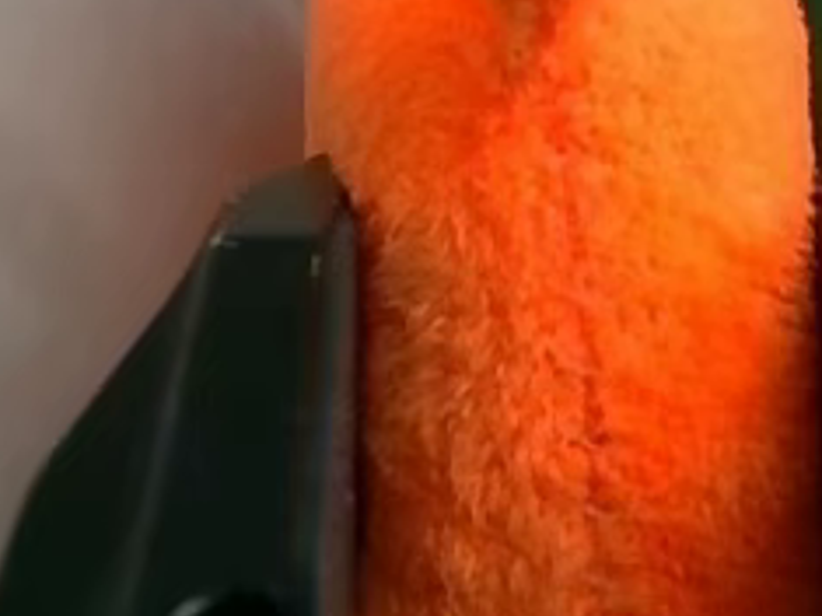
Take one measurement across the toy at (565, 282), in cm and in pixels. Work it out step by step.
Real span ≈ 2.7 cm
Edges: (363, 292), (814, 270)
Span in pixels = √((814 − 363)² + (292 − 270)²) = 452 px
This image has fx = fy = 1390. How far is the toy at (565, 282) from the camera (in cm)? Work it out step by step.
Distance from the camera = focal length × real span ÷ span in pixels = 1390 × 2.7 ÷ 452 = 8.3 cm
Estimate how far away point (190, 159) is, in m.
0.126
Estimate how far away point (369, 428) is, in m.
0.081
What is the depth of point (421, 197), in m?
0.084
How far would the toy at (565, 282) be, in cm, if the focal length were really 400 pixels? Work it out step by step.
Distance from the camera = focal length × real span ÷ span in pixels = 400 × 2.7 ÷ 452 = 2.4 cm
